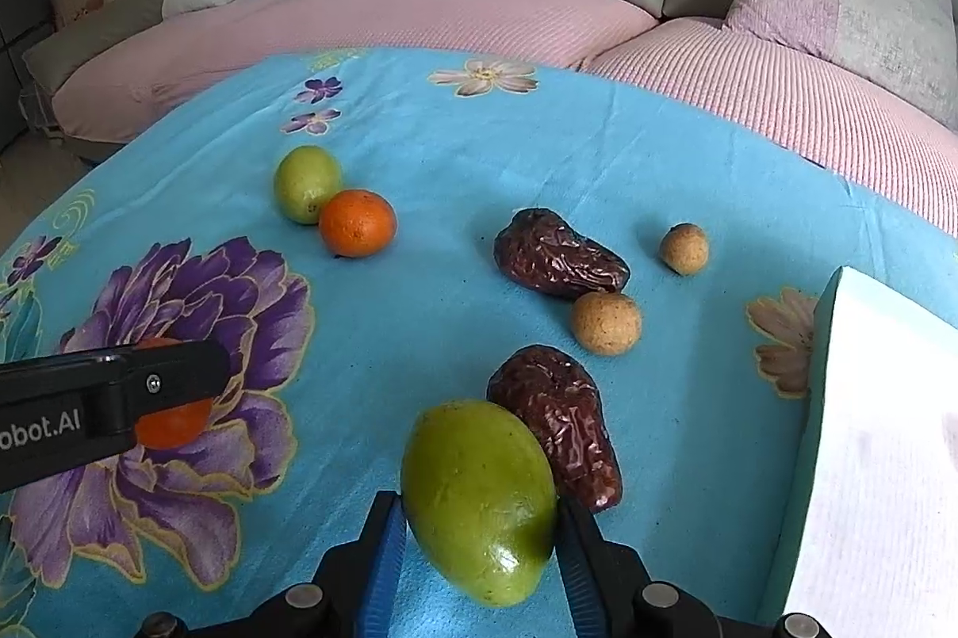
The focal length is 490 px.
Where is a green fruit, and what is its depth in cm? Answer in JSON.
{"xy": [479, 498], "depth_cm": 10.4}
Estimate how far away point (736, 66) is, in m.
0.380
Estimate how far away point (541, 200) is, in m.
0.233
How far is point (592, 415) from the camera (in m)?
0.139
